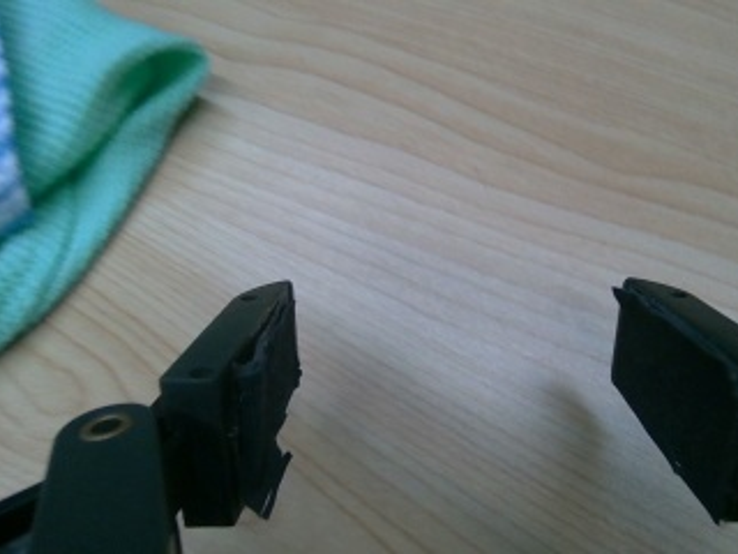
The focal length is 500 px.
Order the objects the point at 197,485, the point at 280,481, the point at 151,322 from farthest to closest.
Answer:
the point at 151,322
the point at 280,481
the point at 197,485

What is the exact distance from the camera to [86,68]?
140 mm

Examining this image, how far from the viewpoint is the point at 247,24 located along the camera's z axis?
0.188m

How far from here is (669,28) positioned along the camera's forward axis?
171mm

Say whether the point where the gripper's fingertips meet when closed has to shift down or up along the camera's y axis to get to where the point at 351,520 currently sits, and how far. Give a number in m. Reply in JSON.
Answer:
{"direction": "down", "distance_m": 0.044}

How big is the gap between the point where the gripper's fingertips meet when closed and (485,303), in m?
0.018

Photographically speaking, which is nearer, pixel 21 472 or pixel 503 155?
pixel 21 472

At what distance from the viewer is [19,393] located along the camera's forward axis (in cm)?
12.4

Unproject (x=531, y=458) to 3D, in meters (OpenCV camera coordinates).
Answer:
(0.036, 0.040, 0.107)

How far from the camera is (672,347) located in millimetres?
73

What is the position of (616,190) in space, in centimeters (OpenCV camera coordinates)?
(7.2, -2.5, 13.9)

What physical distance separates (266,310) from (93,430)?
0.029 meters

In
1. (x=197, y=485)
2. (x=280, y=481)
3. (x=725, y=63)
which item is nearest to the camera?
(x=197, y=485)

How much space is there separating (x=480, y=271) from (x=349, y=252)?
0.035 m

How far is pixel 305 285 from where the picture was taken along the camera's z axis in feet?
0.435

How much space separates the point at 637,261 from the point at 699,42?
0.323 feet

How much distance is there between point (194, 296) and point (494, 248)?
8.0 cm

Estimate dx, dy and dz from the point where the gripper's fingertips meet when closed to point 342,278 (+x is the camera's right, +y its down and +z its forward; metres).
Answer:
(-0.025, -0.006, 0.021)

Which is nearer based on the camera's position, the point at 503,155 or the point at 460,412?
the point at 460,412

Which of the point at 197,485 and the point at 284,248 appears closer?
the point at 197,485

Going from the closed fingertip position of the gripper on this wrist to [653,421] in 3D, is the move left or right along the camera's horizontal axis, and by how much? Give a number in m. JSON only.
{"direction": "right", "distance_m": 0.029}

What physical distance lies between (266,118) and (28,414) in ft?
0.336

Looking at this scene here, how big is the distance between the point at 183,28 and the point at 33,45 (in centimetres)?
5.8

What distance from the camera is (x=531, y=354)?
0.387 feet

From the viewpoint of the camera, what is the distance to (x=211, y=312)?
0.429 feet

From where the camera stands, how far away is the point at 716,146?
0.470 ft

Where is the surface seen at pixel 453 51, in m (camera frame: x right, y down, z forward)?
(0.030, -0.079, 0.173)
